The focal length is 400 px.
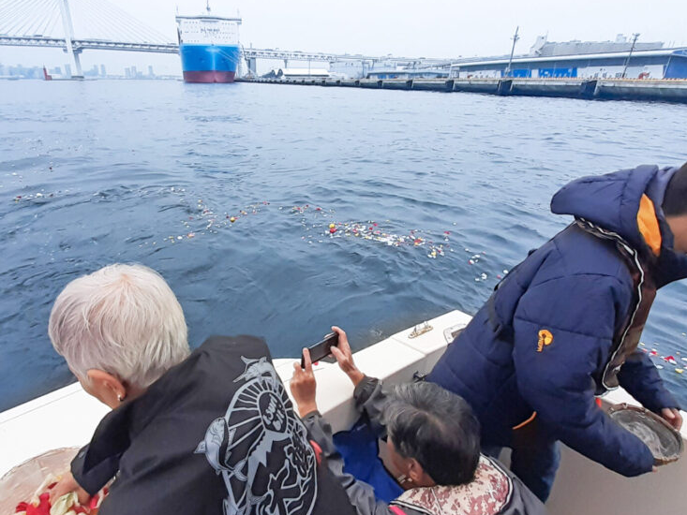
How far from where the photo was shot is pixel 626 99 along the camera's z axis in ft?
114

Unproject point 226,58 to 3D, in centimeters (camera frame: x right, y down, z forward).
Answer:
(-1639, -2764, 5298)

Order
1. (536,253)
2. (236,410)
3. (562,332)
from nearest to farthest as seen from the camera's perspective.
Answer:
(236,410), (562,332), (536,253)

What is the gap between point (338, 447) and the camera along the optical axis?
205 centimetres

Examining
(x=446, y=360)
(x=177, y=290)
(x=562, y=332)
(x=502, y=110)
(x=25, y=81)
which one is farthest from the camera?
(x=25, y=81)

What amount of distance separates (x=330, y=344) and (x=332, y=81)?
60789 mm

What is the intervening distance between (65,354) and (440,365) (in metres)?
1.47

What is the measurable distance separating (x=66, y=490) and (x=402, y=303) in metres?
3.82

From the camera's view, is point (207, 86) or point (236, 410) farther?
point (207, 86)

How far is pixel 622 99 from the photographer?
35027 millimetres

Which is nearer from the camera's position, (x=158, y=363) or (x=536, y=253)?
(x=158, y=363)

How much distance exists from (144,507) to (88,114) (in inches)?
952

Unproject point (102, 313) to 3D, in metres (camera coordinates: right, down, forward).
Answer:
(-0.57, 0.13, 0.88)

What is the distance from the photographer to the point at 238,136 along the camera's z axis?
14.6m

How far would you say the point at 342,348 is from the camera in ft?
6.65

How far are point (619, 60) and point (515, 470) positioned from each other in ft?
233

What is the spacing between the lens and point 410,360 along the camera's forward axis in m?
2.34

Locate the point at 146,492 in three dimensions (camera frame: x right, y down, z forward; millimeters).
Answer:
(-390, 461, 766)

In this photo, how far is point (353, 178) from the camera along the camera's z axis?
9384 millimetres

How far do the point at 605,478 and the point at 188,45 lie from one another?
6080 centimetres

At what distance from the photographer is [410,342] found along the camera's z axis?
2.55 meters

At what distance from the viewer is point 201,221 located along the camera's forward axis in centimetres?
634

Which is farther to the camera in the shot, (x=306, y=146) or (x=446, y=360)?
(x=306, y=146)
